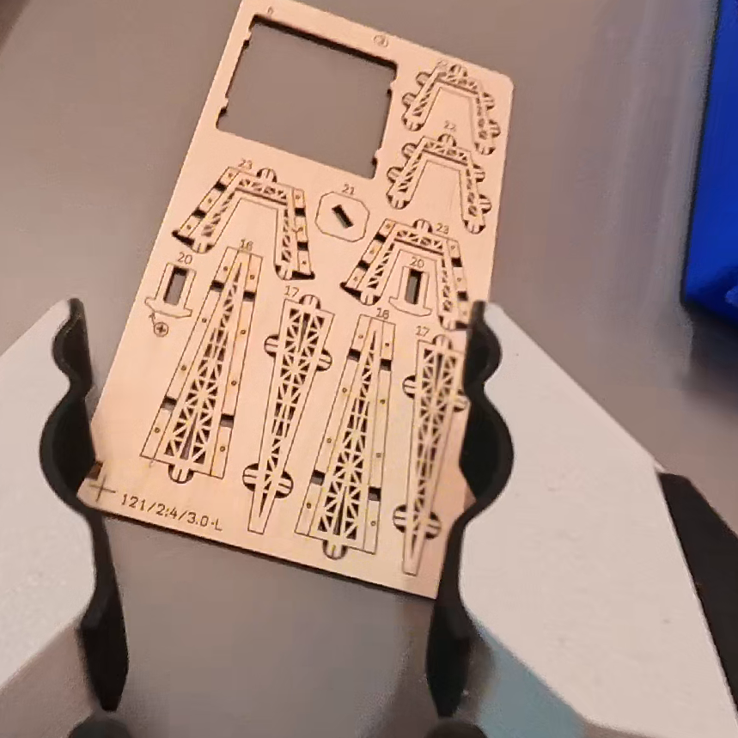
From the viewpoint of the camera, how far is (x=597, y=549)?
8.2 cm

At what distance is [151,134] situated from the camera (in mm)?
184

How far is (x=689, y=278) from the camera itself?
21.9 cm

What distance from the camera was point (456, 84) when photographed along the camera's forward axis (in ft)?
0.73

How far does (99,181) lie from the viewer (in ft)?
0.57

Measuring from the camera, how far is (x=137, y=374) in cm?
15.7

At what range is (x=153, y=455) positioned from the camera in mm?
152

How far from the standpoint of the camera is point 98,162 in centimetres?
17.6

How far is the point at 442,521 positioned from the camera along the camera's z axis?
0.555 ft
